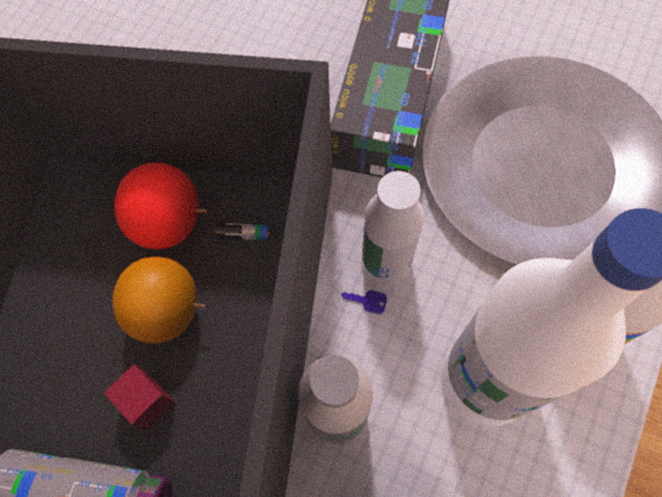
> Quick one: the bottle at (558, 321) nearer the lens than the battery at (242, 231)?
Yes.
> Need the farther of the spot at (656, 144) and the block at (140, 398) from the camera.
The spot at (656, 144).
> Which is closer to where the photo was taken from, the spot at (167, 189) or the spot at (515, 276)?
The spot at (515, 276).
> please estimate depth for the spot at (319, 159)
46.5 centimeters.
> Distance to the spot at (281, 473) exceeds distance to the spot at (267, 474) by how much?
8.2 centimeters.
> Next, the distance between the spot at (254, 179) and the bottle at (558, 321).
36.2 centimeters.
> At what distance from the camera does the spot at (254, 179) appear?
60.7 centimeters.
